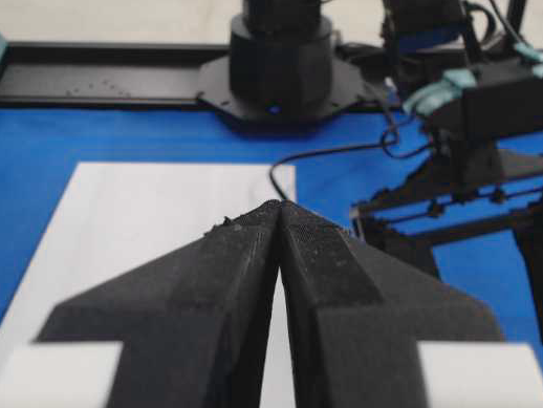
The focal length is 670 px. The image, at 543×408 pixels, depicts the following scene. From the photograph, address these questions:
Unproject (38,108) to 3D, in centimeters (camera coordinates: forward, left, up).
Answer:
(73.0, 25.6, 10.5)

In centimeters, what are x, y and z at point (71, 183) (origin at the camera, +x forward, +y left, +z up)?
(60.7, 18.2, 1.9)

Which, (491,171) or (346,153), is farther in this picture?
(346,153)

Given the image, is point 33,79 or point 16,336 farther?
point 33,79

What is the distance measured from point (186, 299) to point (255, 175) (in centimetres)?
56.1

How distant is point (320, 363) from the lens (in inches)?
2.15

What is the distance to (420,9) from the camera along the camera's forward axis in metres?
0.456

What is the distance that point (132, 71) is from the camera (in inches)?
32.04

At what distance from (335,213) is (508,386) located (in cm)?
52.9

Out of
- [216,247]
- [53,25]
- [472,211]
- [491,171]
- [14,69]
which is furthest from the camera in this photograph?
[53,25]

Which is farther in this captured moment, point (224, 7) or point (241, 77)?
point (224, 7)

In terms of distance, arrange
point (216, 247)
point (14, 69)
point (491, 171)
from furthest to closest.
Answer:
point (14, 69)
point (491, 171)
point (216, 247)

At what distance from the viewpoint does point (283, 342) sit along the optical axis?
449mm

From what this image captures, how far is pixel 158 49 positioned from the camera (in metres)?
0.838

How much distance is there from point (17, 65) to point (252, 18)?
0.333 m

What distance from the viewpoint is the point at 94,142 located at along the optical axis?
672 mm

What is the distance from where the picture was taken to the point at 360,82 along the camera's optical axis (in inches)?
30.25

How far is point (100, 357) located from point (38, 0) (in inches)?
111.90

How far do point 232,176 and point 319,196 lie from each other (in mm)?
84

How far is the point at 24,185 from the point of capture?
1.989 ft

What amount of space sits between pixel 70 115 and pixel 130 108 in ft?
0.210

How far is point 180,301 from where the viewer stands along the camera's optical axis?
0.064m

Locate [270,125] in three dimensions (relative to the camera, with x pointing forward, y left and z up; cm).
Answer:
(70.3, 0.1, 8.3)
